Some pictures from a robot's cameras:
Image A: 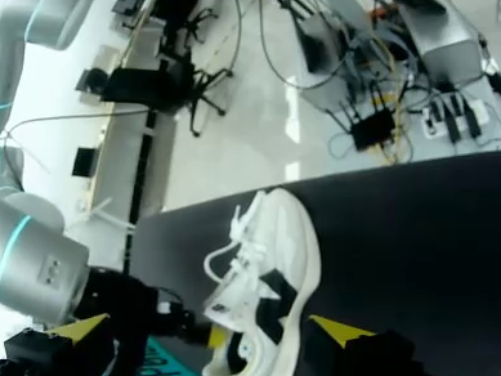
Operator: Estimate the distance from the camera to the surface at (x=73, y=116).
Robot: about 2.63 m
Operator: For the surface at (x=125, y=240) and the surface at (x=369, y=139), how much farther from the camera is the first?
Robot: about 1.93 m
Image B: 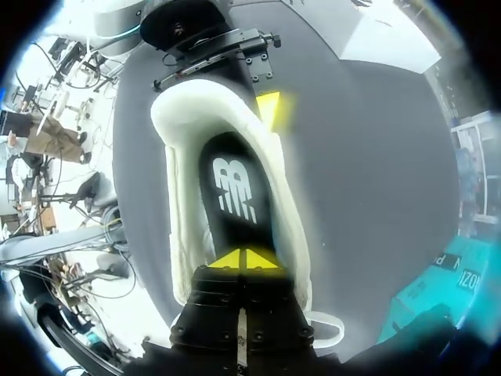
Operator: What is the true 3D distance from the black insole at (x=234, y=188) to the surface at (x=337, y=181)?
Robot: about 0.11 m
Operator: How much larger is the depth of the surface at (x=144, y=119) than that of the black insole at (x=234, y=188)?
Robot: about 0.05 m
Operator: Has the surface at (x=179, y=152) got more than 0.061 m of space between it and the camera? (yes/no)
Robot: yes
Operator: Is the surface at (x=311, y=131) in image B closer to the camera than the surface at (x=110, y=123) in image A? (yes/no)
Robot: yes
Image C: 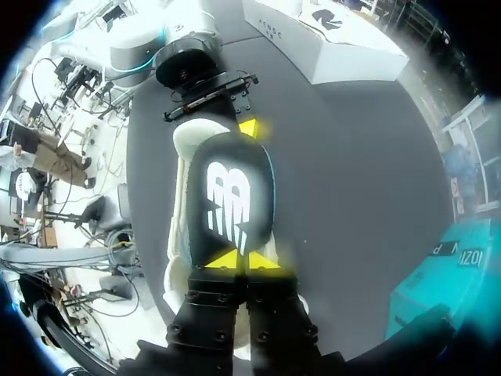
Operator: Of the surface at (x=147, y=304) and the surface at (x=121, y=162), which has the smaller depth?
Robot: the surface at (x=147, y=304)
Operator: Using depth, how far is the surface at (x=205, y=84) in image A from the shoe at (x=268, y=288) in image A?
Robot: about 2.20 m
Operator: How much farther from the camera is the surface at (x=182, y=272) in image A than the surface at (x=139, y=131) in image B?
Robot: 0.43 m
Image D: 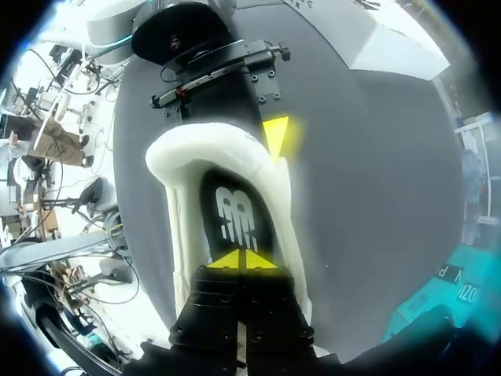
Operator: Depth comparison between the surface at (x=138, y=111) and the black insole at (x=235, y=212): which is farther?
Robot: the surface at (x=138, y=111)
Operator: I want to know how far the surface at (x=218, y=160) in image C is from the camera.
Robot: about 0.11 m
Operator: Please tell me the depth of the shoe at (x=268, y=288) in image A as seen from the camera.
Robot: about 0.32 m
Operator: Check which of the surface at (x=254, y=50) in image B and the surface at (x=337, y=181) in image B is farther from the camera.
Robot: the surface at (x=337, y=181) in image B
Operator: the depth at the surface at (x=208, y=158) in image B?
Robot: about 0.14 m
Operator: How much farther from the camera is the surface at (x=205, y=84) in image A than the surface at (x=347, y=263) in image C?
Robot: 2.04 m
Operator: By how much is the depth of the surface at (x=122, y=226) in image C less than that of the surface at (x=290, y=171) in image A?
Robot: 0.65 m
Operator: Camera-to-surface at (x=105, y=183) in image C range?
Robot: about 1.18 m
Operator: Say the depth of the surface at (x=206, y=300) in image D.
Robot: about 0.06 m
